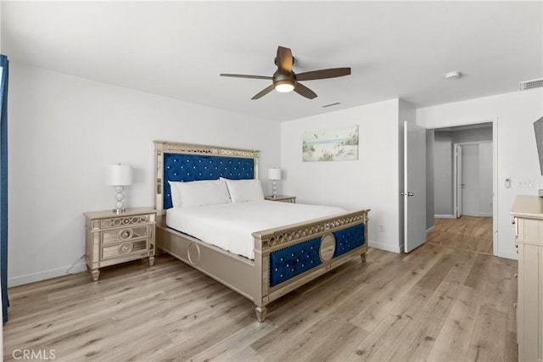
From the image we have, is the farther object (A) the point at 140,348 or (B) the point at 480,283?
(B) the point at 480,283

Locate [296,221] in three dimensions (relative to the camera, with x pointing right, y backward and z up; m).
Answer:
(0.26, -2.56, -0.43)

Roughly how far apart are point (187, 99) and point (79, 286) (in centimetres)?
287

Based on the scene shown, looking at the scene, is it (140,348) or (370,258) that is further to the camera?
(370,258)

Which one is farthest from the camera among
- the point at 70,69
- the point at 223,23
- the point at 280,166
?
the point at 280,166

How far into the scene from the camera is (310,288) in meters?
2.66

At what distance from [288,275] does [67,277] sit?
2670 millimetres

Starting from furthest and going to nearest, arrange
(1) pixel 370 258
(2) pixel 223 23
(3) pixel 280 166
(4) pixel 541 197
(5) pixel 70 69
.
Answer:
1. (3) pixel 280 166
2. (1) pixel 370 258
3. (5) pixel 70 69
4. (4) pixel 541 197
5. (2) pixel 223 23

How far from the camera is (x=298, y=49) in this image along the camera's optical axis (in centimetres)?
233

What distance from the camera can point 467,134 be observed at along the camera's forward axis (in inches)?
258

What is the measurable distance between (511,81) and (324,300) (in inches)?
141

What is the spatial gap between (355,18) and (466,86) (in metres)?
2.41

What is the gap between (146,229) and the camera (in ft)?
10.5

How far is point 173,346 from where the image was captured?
1.77 meters

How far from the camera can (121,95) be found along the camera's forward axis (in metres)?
3.40

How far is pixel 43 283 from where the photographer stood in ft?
8.97

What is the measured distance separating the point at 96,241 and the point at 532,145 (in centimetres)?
577

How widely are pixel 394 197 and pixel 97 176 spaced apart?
432 cm

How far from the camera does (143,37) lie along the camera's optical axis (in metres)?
2.17

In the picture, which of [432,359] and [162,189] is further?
[162,189]

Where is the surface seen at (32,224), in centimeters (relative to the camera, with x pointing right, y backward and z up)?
(-270, -277, -49)

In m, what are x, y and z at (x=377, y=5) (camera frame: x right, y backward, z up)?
(0.75, -1.74, 1.25)

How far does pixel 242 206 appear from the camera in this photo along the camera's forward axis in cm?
366
